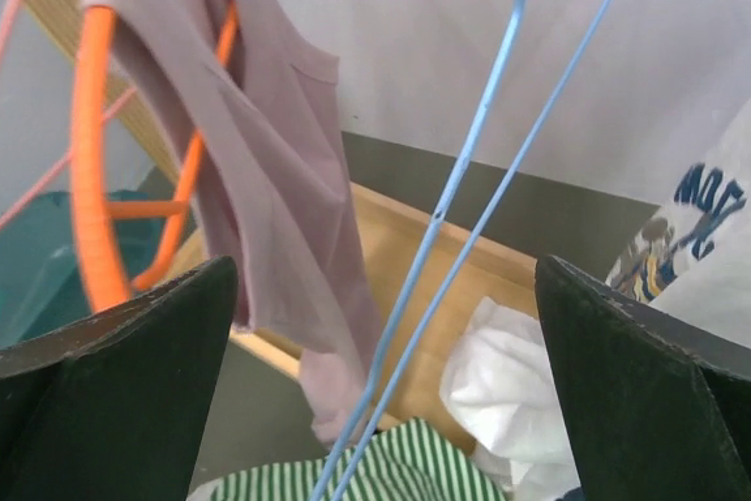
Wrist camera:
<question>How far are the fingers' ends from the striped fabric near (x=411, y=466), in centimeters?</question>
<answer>35.7</answer>
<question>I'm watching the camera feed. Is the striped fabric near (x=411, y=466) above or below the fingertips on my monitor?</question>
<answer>below</answer>
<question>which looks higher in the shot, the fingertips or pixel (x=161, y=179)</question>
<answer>pixel (x=161, y=179)</answer>
